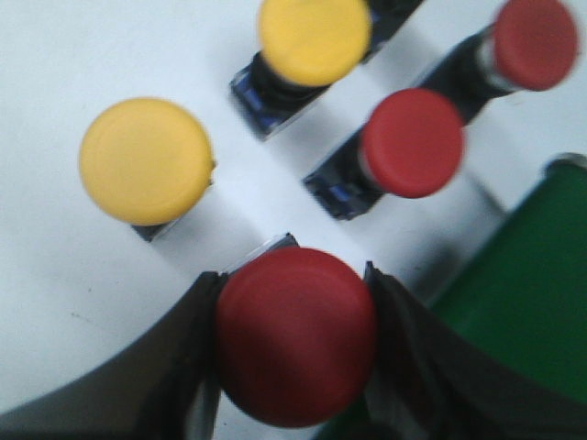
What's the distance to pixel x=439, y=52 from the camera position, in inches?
10.1
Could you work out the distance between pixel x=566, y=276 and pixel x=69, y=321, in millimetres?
206
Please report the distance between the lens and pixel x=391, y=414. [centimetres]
9.5
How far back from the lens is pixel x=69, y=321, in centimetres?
19.9
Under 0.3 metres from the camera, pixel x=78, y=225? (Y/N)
Y.
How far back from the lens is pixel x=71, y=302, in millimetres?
200
